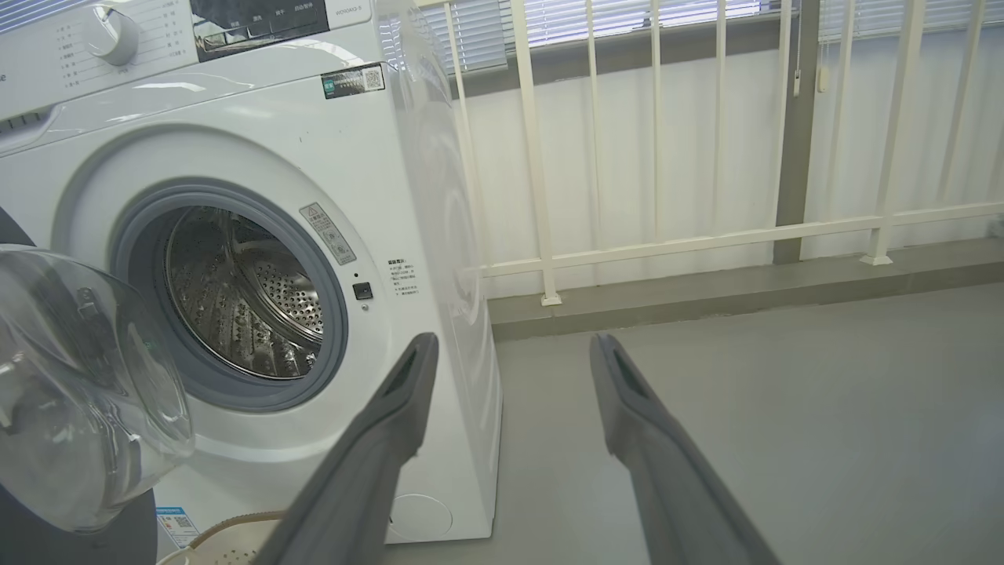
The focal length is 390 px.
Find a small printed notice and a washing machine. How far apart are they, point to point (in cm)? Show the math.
Small printed notice: pixel (325, 228), depth ≈ 45.8 cm
Washing machine: pixel (231, 154), depth ≈ 43.3 cm
Difference across the image ≈ 12.7 cm
Depth difference = 45.8 − 43.3 = 2.5 cm
Straight-line distance = √(difference across the image² + depth difference²) = √(12.7² + 2.5²) = 12.9 cm
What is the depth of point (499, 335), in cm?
127.7
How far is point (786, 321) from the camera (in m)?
1.109
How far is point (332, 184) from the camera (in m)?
0.427
